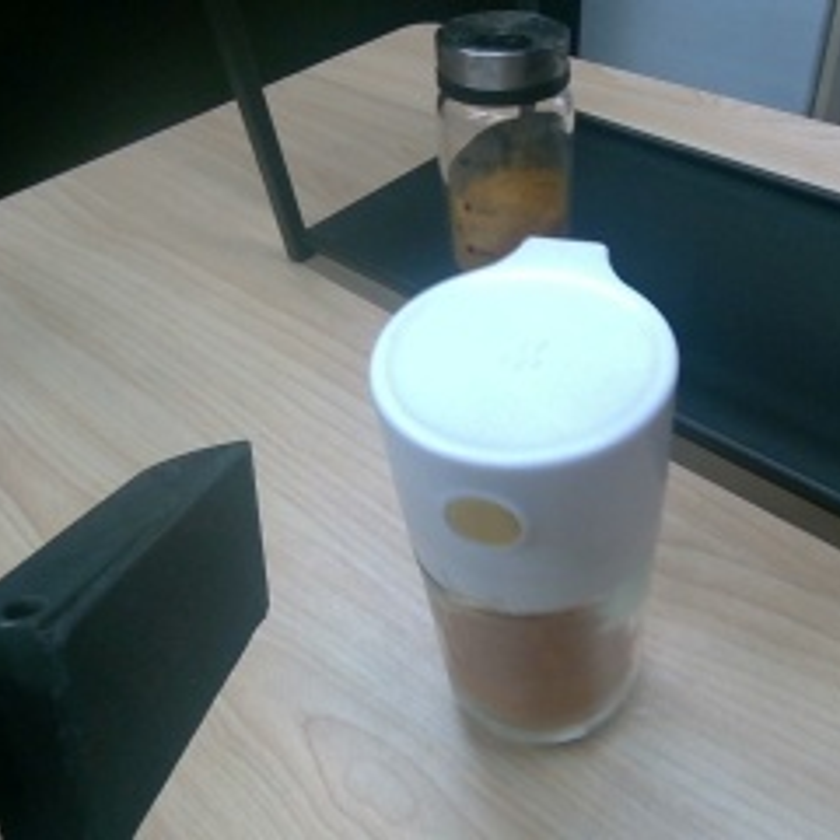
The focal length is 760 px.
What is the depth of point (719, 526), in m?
0.27
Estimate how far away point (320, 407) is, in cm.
33.0
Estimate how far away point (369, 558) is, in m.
0.27
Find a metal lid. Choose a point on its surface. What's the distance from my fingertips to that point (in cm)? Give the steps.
Where the fingertips would meet: at (598, 465), depth ≈ 11.2 cm
Metal lid: at (498, 47), depth ≈ 29.2 cm
Ahead = object depth - fingertip depth = 29.2 - 11.2 = 18.0 cm
Right of the fingertips ≈ -2.4 cm
Down from the fingertips ≈ -15.0 cm
Distance = sqrt(ahead^2 + right^2 + down^2) = sqrt(18.0^2 + (-2.4)^2 + (-15.0)^2) = 23.6 cm
